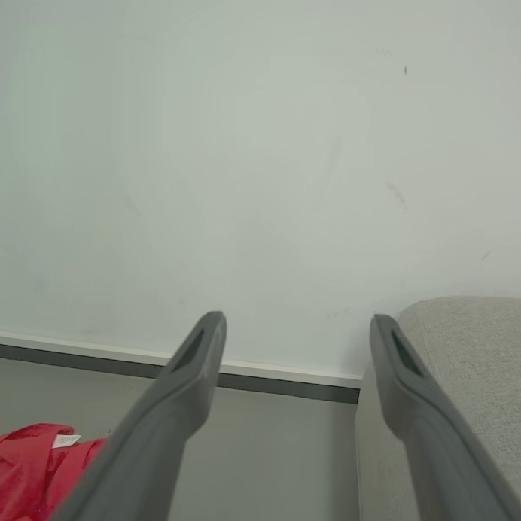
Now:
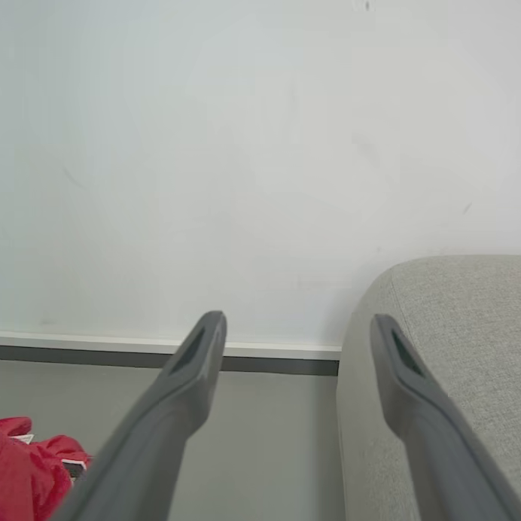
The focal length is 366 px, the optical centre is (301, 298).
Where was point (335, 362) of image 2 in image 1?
[356, 390]
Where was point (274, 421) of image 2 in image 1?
[292, 443]
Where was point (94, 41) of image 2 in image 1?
[163, 89]
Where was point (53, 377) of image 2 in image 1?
[86, 384]
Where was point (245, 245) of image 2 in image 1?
[278, 274]
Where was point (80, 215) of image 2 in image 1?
[131, 237]
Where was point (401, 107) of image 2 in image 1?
[431, 159]
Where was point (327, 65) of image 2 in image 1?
[367, 120]
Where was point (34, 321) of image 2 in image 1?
[75, 330]
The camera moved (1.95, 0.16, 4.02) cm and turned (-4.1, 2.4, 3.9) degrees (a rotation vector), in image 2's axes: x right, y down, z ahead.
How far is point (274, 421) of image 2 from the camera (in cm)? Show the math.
Same point in image 1: (292, 443)
Lens distortion: small
With the camera's turn undone = (292, 443) rotated by (4.1, -2.4, -3.9) degrees = (286, 414)
Parallax in x = 286 - 274 = 12 px
Pixels from centre = 286 - 301 = -15 px
Depth = (focal length × move right - pixels from centre × move ahead) / parallax = (366 × 1.95 - (-15) × 4.02) / 12 = (713.7 - (-60.3)) / 12 = 774 / 12 = 64.5 cm
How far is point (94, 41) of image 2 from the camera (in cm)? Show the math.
Same point in image 1: (163, 89)
Lens distortion: too large to triangulate
Estimated depth ≈ 44.1 cm
